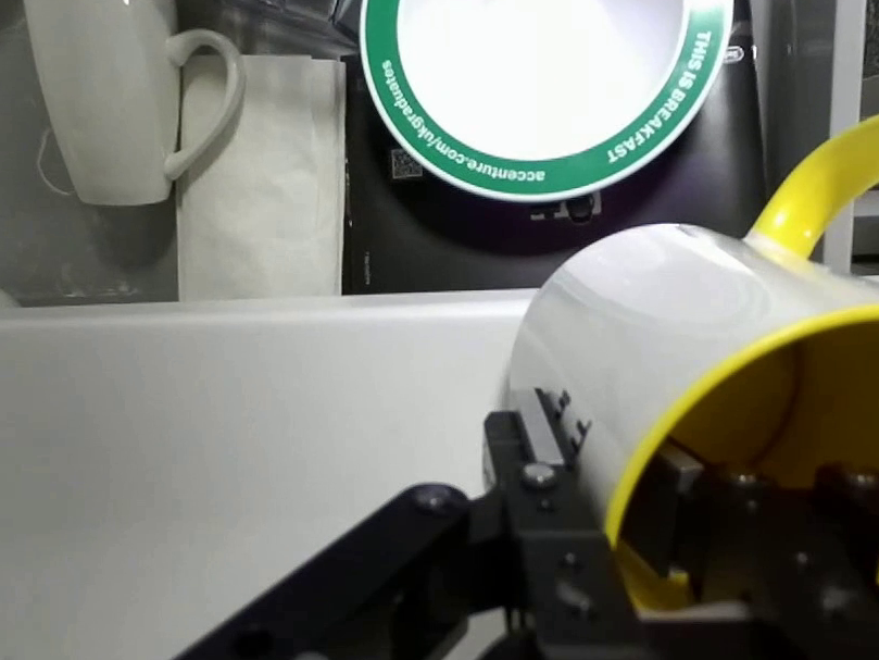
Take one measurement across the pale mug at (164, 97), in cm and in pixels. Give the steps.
Real span ≈ 9.8 cm
Opposite edges: (44, 97), (245, 97)
Span in pixels = 245 - 44 = 201 px
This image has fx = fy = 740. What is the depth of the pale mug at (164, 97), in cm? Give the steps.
Distance from the camera = focal length · real span / span in pixels = 740 · 9.8 / 201 = 36.1 cm
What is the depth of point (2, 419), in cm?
25.8
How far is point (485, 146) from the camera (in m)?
0.345
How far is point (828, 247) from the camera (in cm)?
32.7
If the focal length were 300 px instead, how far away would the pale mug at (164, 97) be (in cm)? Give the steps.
Distance from the camera = focal length · real span / span in pixels = 300 · 9.8 / 201 = 14.6 cm
